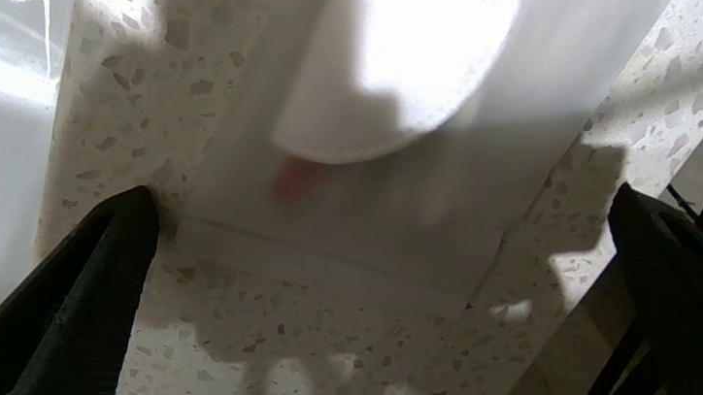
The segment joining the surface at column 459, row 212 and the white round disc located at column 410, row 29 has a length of 4.3 centimetres.
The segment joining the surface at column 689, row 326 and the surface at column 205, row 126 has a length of 9.0 centimetres.
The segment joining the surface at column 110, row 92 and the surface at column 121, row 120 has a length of 0.6 centimetres.
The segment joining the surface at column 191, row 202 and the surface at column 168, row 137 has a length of 1.5 centimetres.
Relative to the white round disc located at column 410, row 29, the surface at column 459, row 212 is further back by 2.5 centimetres.
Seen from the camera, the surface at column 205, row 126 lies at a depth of 12.0 centimetres.
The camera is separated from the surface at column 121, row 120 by 11.7 centimetres.
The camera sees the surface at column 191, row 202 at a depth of 12.8 centimetres.
